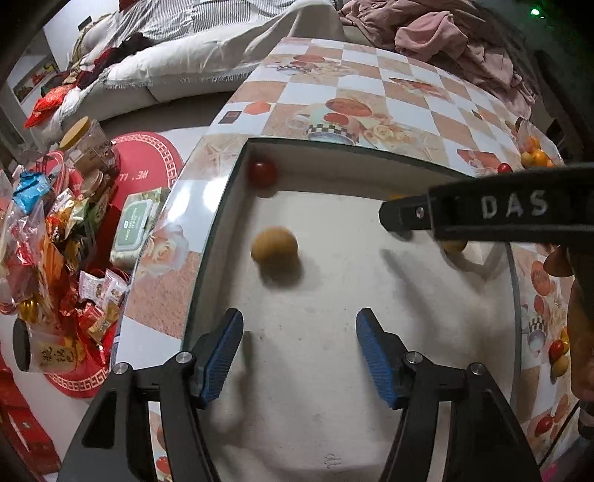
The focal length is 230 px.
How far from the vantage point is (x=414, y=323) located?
0.429 feet

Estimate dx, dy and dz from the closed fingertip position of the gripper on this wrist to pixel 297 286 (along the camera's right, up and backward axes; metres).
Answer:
(-0.001, 0.014, -0.011)

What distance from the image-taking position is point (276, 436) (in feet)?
0.34

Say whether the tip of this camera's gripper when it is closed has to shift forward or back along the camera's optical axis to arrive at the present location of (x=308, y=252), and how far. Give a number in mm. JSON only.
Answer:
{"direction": "forward", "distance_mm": 20}

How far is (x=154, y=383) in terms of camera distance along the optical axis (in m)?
0.06

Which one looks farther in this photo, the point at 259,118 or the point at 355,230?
the point at 259,118

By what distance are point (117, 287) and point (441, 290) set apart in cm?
42.2

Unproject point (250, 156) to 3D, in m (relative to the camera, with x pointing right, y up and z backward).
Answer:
(-0.036, 0.071, -0.156)

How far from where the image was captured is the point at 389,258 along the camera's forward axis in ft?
0.49

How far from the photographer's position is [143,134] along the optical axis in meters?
0.50

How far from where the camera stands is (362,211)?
16.4cm

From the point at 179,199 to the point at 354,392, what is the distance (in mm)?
194

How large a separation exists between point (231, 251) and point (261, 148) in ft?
0.26

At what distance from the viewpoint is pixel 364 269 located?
0.15 m

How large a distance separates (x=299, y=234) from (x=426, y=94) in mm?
322

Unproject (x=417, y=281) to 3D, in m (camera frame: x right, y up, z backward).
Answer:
(0.081, -0.020, -0.142)

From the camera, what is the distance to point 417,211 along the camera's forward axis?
0.10 metres

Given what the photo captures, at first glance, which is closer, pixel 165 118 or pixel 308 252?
pixel 308 252

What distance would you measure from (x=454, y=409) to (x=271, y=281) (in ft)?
0.40

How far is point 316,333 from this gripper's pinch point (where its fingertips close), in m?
0.02

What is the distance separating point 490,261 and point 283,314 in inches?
6.87

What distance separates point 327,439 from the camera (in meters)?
0.10

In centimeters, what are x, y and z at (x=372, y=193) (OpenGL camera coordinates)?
(5.8, 4.7, -17.0)

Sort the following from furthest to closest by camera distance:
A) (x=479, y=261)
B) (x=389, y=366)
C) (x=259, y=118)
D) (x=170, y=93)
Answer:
(x=170, y=93), (x=259, y=118), (x=479, y=261), (x=389, y=366)

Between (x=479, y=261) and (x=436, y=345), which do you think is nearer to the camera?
(x=436, y=345)

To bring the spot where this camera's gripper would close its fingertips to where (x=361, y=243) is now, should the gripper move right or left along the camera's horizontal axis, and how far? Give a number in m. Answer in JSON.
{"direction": "right", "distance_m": 0.043}

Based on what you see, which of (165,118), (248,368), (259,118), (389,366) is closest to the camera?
(389,366)
